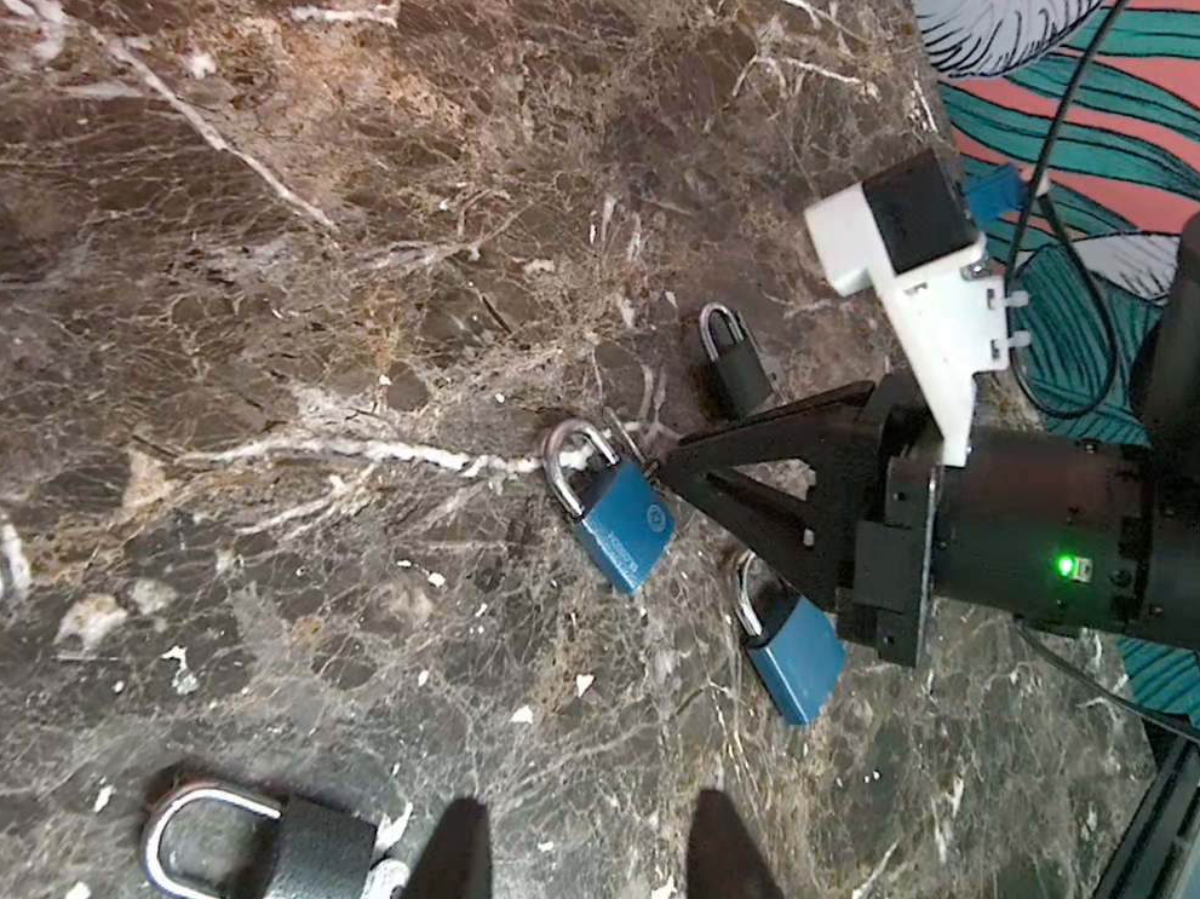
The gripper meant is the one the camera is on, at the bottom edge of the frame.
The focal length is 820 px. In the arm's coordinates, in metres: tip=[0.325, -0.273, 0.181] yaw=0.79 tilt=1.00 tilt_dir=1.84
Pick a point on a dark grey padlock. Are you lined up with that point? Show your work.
Dark grey padlock: at (296, 883)
Spot straight below the gripper: (181, 761)
Offset right in the picture ~ 0.030 m
Offset up in the picture ~ -0.028 m
Picture right, in the arm's axes = (cos(yaw), sin(yaw)) = (cos(0.79), sin(0.79)) = (0.704, 0.710)
Picture up, in the arm's axes = (-sin(yaw), cos(yaw)) = (-0.710, 0.704)
Move = offset right * picture right + offset up * picture up = 0.030 * (0.704, 0.710) + (-0.028) * (-0.710, 0.704) = (0.041, 0.002) m
New position = tip + move = (0.325, -0.273) + (0.041, 0.002) = (0.366, -0.271) m
Length of the move = sqrt(0.041**2 + 0.002**2) = 0.041 m
Lined up (within 0.02 m)? 0.041 >= 0.02, so no
